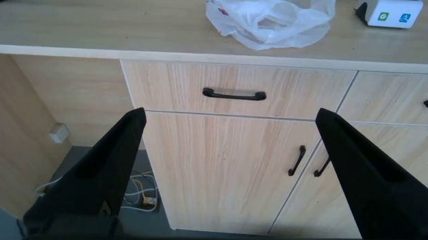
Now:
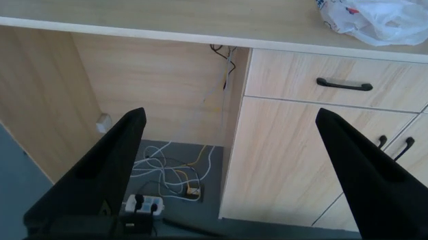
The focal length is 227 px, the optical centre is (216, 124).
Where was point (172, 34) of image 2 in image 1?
[26, 48]
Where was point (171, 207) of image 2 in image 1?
[127, 219]
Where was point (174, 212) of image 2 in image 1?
[127, 223]
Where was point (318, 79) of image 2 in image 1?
[204, 90]
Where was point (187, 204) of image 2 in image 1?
[142, 215]
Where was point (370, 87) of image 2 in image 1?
[264, 96]
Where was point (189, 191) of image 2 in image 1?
[145, 201]
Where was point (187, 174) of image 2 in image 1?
[142, 183]
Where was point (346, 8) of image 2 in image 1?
[218, 8]
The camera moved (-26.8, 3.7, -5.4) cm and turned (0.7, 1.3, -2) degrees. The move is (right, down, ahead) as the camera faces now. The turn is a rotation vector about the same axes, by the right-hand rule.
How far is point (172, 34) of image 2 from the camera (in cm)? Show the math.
Same point in image 1: (26, 48)
Lens distortion: small
Corrected for the turn = (26, 48) rotated by (-0.7, -1.3, 2) degrees = (21, 43)
Parallax in x = 21 - 172 = -151 px
Pixels from centre = 21 - 216 = -195 px
Depth = (focal length * move right - pixels from centre * move ahead) / parallax = (227 * (-26.8) - (-195) * (-5.4)) / (-151) = (-6083.6 - 1053) / (-151) = -7136.6 / (-151) = 47.3 cm
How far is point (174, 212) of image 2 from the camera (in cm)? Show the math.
Same point in image 1: (127, 223)
Lens distortion: small
Corrected for the turn = (127, 223) rotated by (-0.7, -1.3, 2) degrees = (117, 224)
Parallax in x = 117 - 174 = -57 px
Pixels from centre = 117 - 216 = -99 px
Depth = (focal length * move right - pixels from centre * move ahead) / parallax = (227 * (-26.8) - (-99) * (-5.4)) / (-57) = (-6083.6 - 534.6) / (-57) = -6618.2 / (-57) = 116.1 cm
